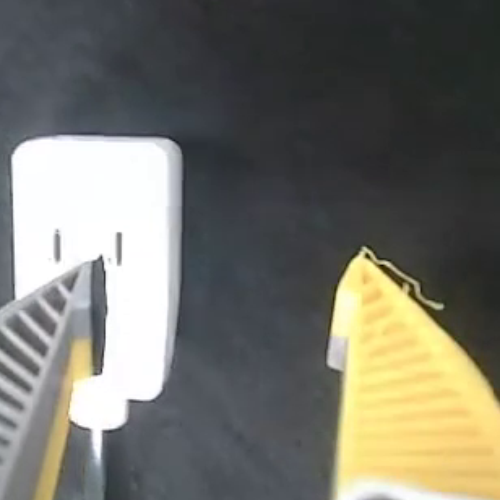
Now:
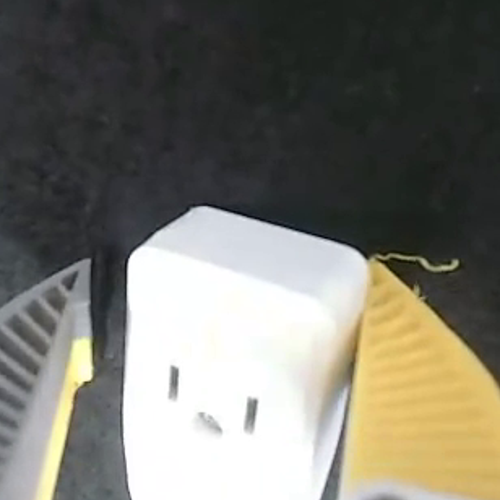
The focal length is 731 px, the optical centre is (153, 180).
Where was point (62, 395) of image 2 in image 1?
on the gripper
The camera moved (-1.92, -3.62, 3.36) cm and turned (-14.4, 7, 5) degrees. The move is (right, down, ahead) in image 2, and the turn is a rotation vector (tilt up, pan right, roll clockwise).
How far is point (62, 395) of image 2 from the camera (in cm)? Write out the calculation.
Same point in image 1: it moves with the camera, so can't triangulate
Depth by eye ≈ 10.4 cm
